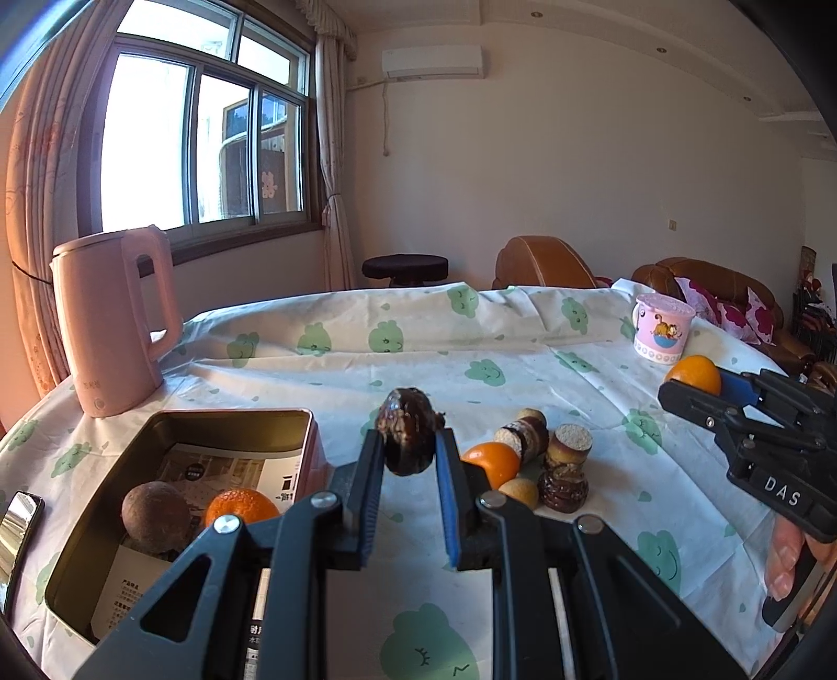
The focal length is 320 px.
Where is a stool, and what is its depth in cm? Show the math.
Pixel: (406, 268)
Opposite edges: (361, 270), (448, 270)
Size in the image = 448 − 361 = 87 px
Actual size ≈ 58.5 cm
Depth = focal length × actual size / size in the image = 320 × 58.5 / 87 = 215.2 cm
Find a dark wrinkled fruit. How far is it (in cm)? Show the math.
Pixel: (409, 437)
Opposite edges: (393, 473), (420, 390)
Size in the image = √((420 − 393)² + (473 − 390)²) = 87 px
Actual size ≈ 3.4 cm
Depth = focal length × actual size / size in the image = 320 × 3.4 / 87 = 12.5 cm
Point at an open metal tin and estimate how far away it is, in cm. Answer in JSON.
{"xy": [156, 433], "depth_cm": 20.0}
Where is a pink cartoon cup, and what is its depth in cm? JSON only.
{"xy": [661, 334], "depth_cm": 35.0}
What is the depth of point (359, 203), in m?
2.384
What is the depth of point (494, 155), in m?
2.038
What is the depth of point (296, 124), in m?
1.737
